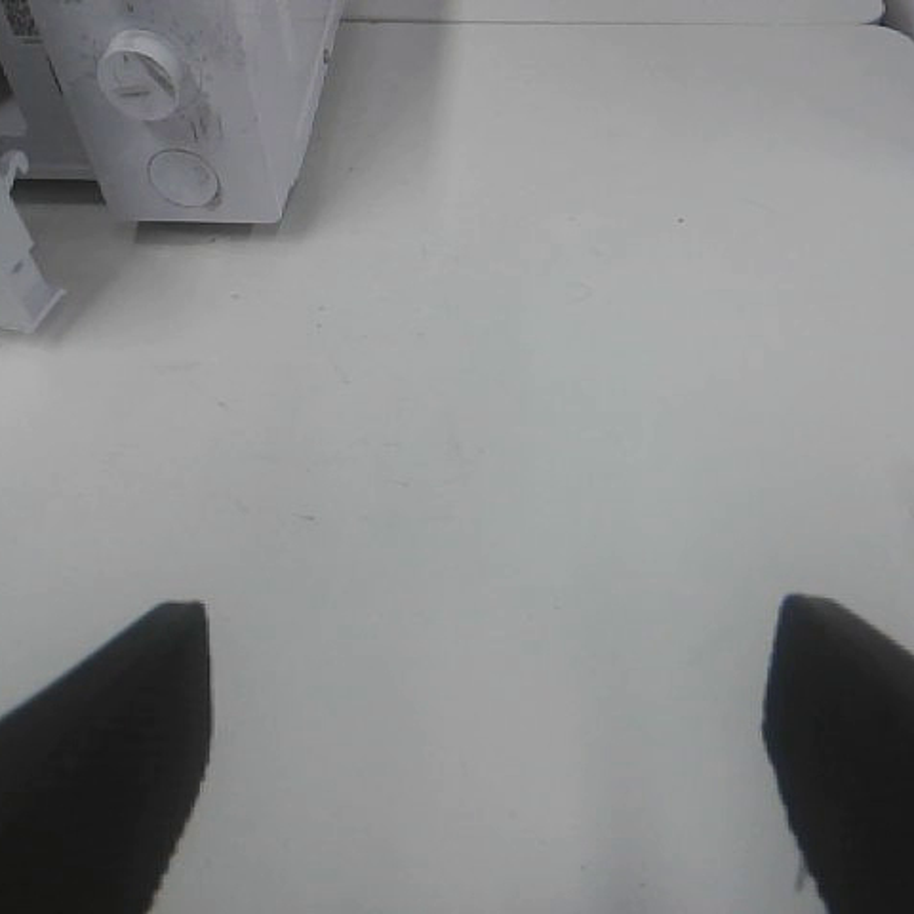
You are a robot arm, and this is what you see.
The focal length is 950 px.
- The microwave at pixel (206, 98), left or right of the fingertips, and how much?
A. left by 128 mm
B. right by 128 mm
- A
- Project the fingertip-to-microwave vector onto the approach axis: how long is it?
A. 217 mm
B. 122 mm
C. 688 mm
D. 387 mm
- D
